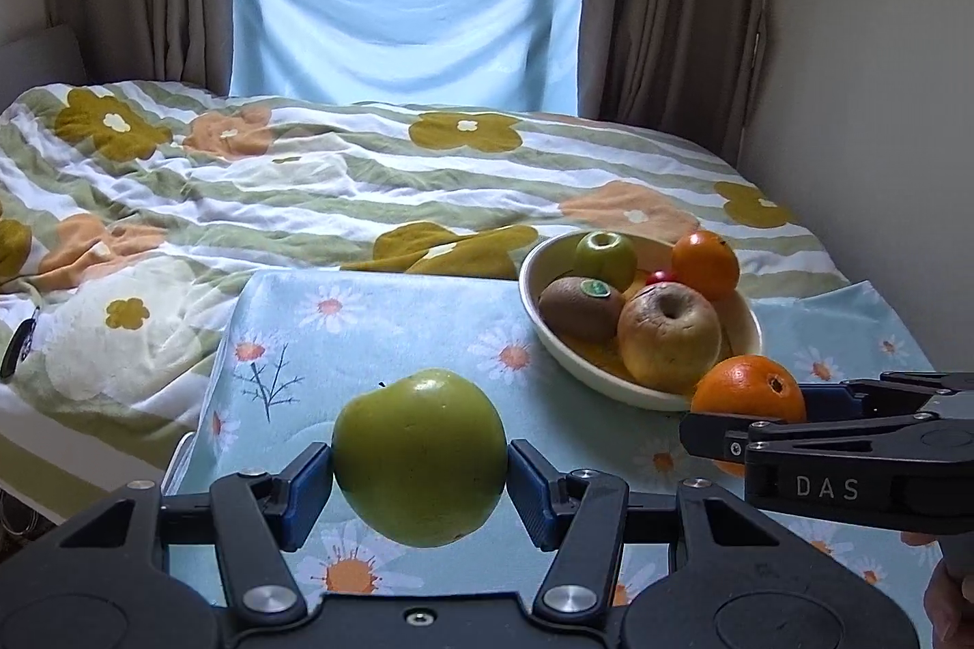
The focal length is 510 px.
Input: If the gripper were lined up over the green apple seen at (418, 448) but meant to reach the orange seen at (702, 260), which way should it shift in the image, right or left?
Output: Right.
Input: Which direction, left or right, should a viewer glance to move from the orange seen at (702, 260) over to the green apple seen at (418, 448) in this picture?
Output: Left.
